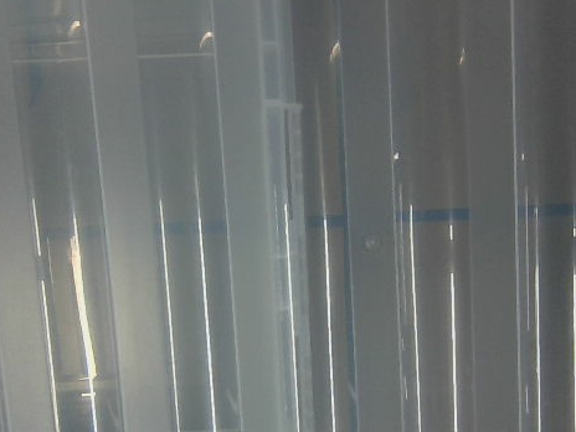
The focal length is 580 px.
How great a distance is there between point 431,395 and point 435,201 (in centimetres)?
16.7

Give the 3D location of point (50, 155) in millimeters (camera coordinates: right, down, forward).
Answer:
(-186, -47, 469)

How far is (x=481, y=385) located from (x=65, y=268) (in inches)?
14.18

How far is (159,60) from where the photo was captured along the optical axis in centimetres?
46.4

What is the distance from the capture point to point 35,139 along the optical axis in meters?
0.47

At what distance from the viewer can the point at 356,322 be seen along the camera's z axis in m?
0.48

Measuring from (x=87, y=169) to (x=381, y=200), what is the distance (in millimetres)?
236

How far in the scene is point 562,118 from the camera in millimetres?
468

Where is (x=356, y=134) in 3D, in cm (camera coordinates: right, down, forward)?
(5.6, -6.6, 47.2)

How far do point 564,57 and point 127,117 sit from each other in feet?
1.16

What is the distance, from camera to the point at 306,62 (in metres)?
0.47

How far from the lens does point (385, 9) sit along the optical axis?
18.32 inches

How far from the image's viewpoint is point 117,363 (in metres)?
0.48

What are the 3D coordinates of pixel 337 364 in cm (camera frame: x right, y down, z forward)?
(4.2, 12.6, 48.4)

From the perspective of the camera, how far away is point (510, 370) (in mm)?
482

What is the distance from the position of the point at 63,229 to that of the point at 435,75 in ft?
1.06

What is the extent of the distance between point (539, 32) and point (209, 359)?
0.38 metres

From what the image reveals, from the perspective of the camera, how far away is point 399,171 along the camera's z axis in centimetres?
47.4
